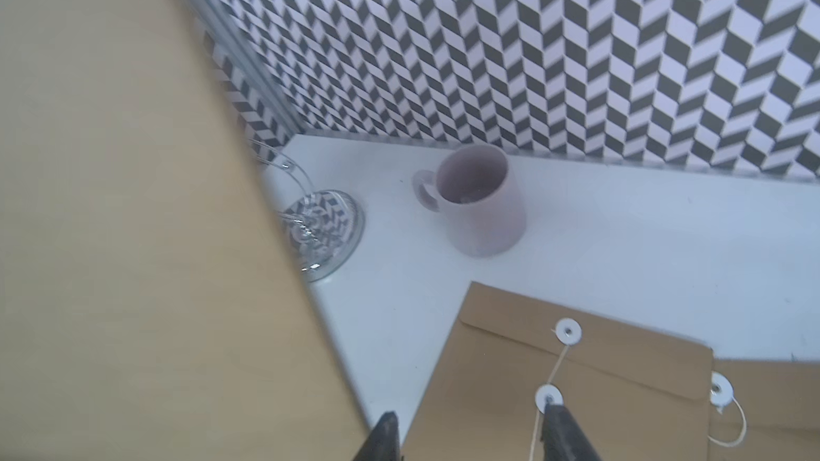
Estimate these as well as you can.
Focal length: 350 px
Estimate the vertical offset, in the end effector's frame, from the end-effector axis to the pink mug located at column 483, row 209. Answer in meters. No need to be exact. down: 0.07
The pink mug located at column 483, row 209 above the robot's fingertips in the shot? Yes
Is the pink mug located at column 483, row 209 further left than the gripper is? No
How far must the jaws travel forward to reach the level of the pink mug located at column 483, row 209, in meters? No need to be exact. 0.28
